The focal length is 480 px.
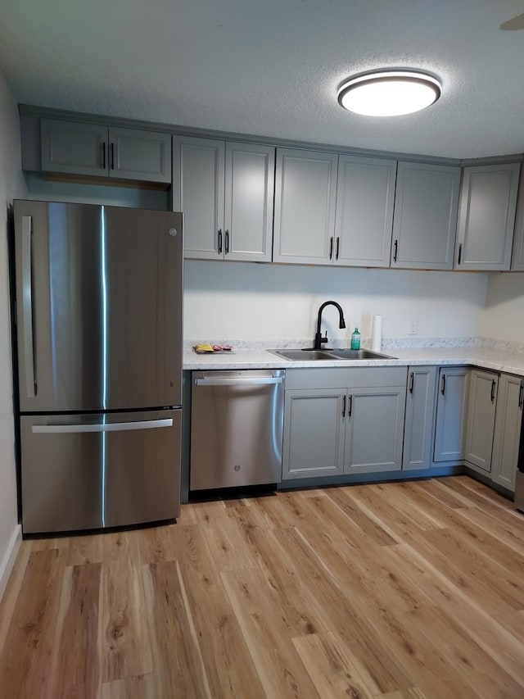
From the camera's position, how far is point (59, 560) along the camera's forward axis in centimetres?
235

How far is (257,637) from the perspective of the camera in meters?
1.88

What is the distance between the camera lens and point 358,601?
2113 millimetres

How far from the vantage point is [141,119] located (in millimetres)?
2820

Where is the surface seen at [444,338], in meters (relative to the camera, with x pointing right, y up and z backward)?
(1.52, 0.10, -4.01)

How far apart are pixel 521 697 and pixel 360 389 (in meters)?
1.85

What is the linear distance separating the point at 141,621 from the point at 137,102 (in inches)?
98.6

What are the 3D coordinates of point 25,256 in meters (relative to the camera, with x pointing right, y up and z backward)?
(-1.14, 0.45, -2.32)

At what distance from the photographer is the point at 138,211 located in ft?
8.05

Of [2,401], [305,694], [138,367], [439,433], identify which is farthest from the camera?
[439,433]

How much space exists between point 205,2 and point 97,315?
1.44 m

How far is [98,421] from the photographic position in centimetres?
253

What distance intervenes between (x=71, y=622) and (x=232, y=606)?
65 cm

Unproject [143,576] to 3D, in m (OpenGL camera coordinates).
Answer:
(-0.55, -1.05, -2.24)

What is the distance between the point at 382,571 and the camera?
2.35 m

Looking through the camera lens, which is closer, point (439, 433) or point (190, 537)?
point (190, 537)

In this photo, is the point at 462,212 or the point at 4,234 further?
the point at 462,212

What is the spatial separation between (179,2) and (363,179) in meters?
1.96

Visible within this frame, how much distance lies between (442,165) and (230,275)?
5.68 ft

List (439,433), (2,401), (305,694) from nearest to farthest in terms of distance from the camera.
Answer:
(305,694)
(2,401)
(439,433)

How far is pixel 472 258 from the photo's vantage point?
11.8 feet

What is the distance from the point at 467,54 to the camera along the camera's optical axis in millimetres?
1944
